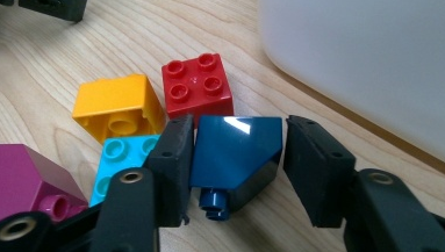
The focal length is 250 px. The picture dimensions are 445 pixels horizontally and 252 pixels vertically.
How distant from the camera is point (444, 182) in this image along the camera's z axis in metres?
0.106

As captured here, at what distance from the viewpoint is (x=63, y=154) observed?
5.21 inches

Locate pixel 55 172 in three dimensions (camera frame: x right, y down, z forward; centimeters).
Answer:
(-7.2, 2.0, 10.7)

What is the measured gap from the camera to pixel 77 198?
108 millimetres

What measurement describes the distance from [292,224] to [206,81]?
0.073m

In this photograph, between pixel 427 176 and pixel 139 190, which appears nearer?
pixel 139 190

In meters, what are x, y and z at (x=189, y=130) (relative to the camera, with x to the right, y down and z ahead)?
(-0.011, 0.002, 0.085)

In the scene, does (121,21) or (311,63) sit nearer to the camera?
(311,63)

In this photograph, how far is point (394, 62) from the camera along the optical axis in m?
0.086

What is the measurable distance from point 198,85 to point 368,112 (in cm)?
7.8

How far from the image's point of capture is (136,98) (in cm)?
10.7

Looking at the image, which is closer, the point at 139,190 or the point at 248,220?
the point at 139,190

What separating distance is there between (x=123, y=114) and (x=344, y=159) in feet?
0.292

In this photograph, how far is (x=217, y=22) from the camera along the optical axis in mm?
177

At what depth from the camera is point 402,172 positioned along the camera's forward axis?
0.110 meters

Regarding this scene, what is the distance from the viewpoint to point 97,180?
0.325ft

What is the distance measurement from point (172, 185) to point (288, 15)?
83mm

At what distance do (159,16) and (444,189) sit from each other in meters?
0.195

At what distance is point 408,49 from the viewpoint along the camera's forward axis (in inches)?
3.16

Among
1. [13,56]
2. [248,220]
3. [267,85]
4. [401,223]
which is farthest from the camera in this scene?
[13,56]

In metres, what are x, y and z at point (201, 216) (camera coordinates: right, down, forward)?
(-0.009, 0.039, 0.109)

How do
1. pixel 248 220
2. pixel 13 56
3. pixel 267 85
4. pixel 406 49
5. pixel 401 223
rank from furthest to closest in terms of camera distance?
1. pixel 13 56
2. pixel 267 85
3. pixel 248 220
4. pixel 406 49
5. pixel 401 223

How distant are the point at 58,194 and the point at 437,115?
144mm
